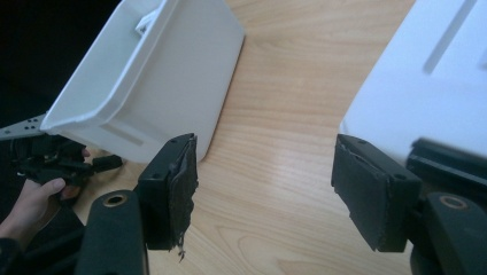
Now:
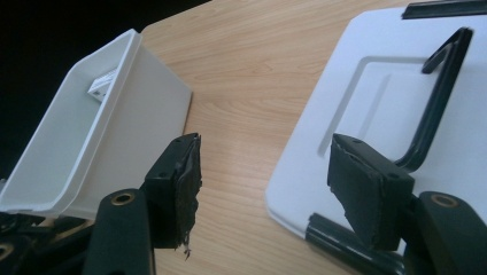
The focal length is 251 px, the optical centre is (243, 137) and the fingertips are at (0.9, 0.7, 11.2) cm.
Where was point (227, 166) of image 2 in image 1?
[287, 104]
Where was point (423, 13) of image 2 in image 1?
out of view
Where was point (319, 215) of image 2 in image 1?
[428, 141]
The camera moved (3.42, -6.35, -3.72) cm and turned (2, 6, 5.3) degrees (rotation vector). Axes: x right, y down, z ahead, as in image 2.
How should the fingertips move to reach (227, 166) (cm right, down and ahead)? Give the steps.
Same point in image 1: (287, 104)
Lens distortion: small
Without the rotation = (287, 104) rotated by (-2, -6, -5.3) degrees = (257, 111)
Shift in y = 111 - 166 = -55 px
Pixels from centre = 111 - 137 = -26 px
Depth = (focal length · move down - pixels from centre · move ahead) / shift = (251 · (-6.35) - (-26) · (-3.72)) / (-55) = (-1593.85 - 96.72) / (-55) = -1690.57 / (-55) = 30.7 cm
Right of the camera ≈ -1.8 cm
Down from the camera ≈ 3.6 cm
Offset = (right, down, depth) - fingertips = (-1.8, 3.6, 30.7) - (0.9, 0.7, 11.2) = (-2.7, 2.9, 19.5) cm
Between the fingers? no
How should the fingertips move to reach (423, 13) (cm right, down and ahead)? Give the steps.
Same point in image 1: out of view, so can't triangulate
Depth ≈ 22.5 cm
Right of the camera ≈ 16.4 cm
Down from the camera ≈ -11.3 cm
Offset = (right, down, depth) - fingertips = (16.4, -11.3, 22.5) - (0.9, 0.7, 11.2) = (15.5, -12.0, 11.3) cm
Between the fingers? no
